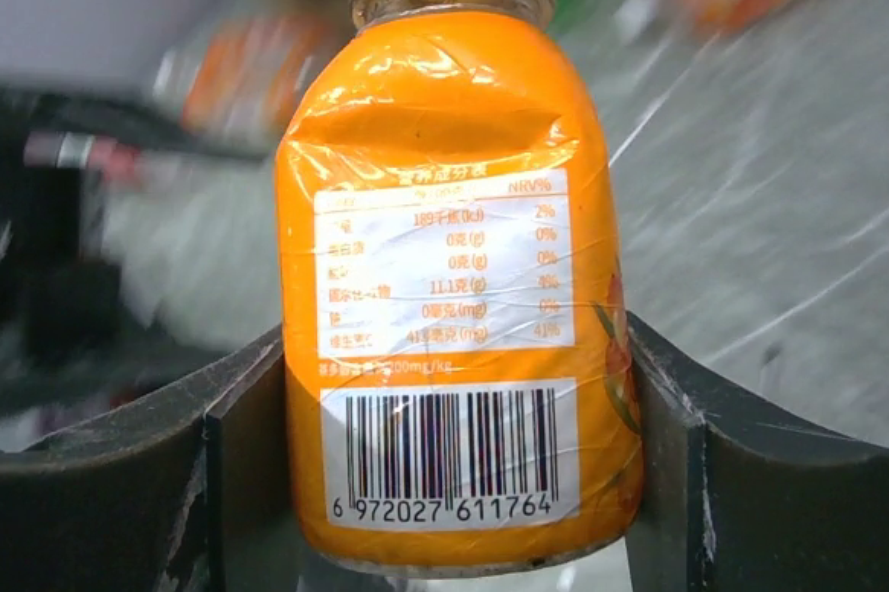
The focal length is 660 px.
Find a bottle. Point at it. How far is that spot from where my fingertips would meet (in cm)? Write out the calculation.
Where the fingertips would meet: at (474, 321), depth ≈ 14.9 cm
Bottle: at (462, 415), depth ≈ 9.8 cm
Forward = object depth - fingertip depth = 9.8 - 14.9 = -5.1 cm
Right of the fingertips ≈ 0.0 cm
Down from the fingertips ≈ 0.8 cm
Total distance = sqrt(forward^2 + right^2 + down^2) = sqrt((-5.1)^2 + 0.0^2 + 0.8^2) = 5.2 cm
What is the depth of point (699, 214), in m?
0.54
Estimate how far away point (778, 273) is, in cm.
50.9
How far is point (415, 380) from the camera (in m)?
0.10
